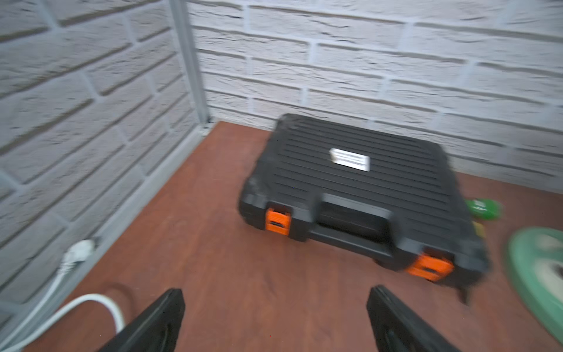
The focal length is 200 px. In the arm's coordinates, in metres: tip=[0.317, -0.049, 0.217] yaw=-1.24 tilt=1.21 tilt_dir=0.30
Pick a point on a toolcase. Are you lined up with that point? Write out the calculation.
Toolcase: pixel (360, 188)
Where the gripper would land if lowered vertically: (265, 340)
Error right in the picture ~ 0.147 m
Error up in the picture ~ 0.179 m
Picture right, in the arm's axes = (cos(yaw), sin(yaw)) = (cos(-1.24), sin(-1.24)) = (0.325, -0.946)
Picture up, in the arm's axes = (-sin(yaw), cos(yaw)) = (0.946, 0.325)
Move = error right * picture right + error up * picture up = 0.147 * (0.325, -0.946) + 0.179 * (0.946, 0.325) = (0.217, -0.081) m
Goal = tip + move = (0.317, -0.049) + (0.217, -0.081) = (0.534, -0.130) m
Length of the move = sqrt(0.217**2 + (-0.081)**2) = 0.232 m
Lined up (within 0.02 m)? 0.232 >= 0.02, so no
